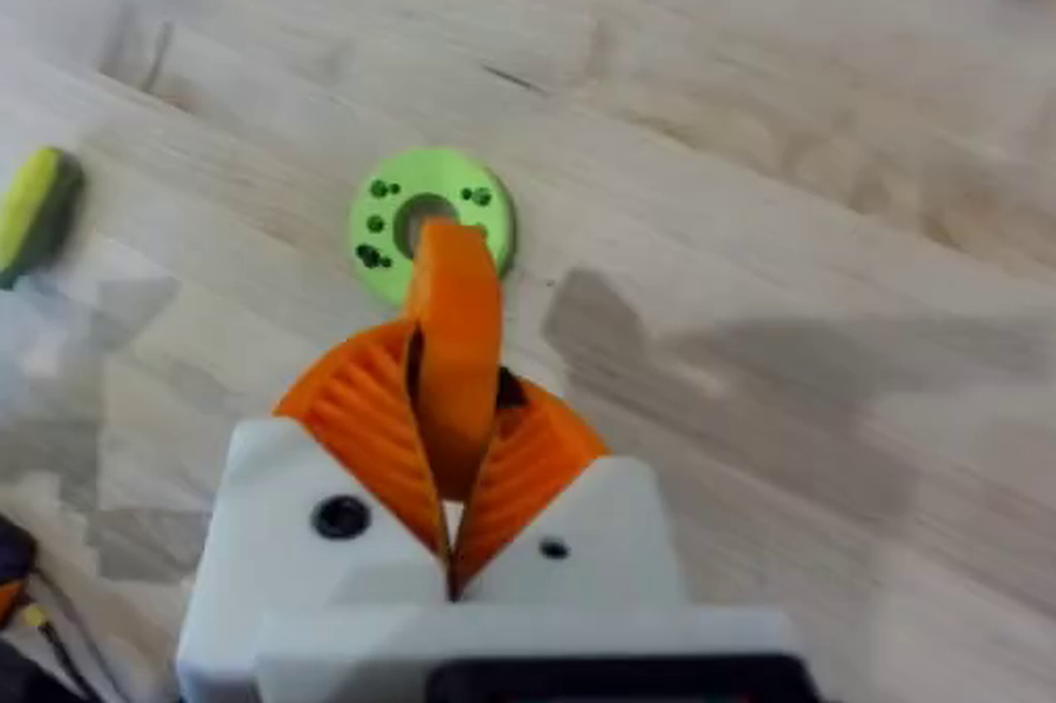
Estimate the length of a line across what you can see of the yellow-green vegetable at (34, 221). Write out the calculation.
Physical span ≈ 9.1 cm
Endpoints: (12, 288), (58, 149)
Span in pixels = √((58 − 12)² + (288 − 149)²) = 146 px
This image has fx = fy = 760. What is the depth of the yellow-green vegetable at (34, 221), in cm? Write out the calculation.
Distance from the camera = focal length × physical span ÷ span in pixels = 760 × 9.1 ÷ 146 = 47.4 cm
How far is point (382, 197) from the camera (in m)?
0.41
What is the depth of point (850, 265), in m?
0.37
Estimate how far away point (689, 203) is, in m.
0.39
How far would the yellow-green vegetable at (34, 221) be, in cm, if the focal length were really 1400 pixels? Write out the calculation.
Distance from the camera = focal length × physical span ÷ span in pixels = 1400 × 9.1 ÷ 146 = 87.3 cm
